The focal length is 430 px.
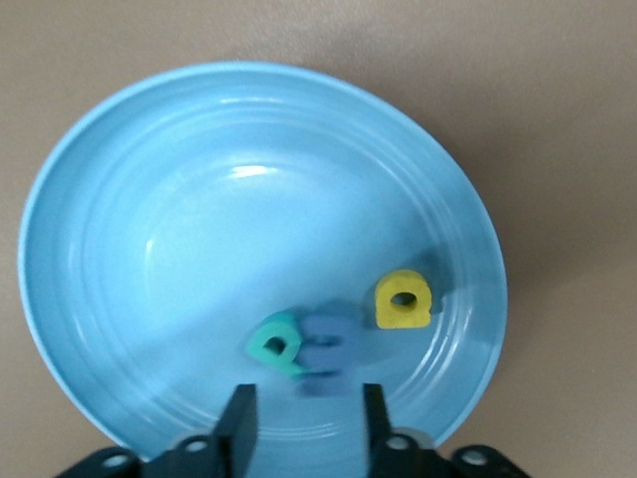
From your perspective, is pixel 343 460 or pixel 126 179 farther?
pixel 343 460

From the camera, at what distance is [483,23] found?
0.15m

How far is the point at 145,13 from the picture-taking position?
0.535 feet

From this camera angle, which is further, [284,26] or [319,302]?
[319,302]

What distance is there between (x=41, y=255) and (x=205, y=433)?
11.0 centimetres

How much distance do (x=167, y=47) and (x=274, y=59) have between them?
0.04 metres

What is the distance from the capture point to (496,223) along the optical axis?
0.582ft

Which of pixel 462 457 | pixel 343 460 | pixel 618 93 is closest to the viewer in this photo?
pixel 462 457

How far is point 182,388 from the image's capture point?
0.697 ft

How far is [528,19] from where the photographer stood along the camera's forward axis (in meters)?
0.15

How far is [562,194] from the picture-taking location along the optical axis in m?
0.17

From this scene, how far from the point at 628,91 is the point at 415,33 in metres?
0.08

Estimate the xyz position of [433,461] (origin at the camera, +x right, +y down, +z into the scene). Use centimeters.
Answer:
(3.1, 6.0, 11.4)

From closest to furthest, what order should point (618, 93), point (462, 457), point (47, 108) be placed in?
point (462, 457) → point (618, 93) → point (47, 108)

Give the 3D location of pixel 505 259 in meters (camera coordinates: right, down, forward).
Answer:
(0.080, 0.009, 0.182)

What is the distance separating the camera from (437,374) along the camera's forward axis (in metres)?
0.19

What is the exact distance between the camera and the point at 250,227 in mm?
184

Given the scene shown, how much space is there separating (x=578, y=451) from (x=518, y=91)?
0.18 meters

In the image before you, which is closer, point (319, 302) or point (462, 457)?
point (462, 457)

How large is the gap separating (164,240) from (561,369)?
0.19 metres

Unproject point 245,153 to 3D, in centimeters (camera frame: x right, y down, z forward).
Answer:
(-2.9, -3.4, 17.2)

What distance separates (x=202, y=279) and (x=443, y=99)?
0.13m

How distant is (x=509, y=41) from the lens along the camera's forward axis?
0.15 metres
